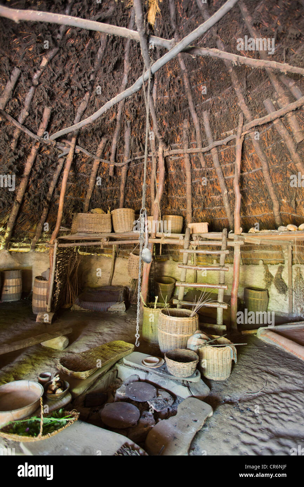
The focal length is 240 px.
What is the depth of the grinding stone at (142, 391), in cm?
283.4
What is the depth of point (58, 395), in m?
2.467
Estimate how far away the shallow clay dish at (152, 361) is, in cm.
322.1
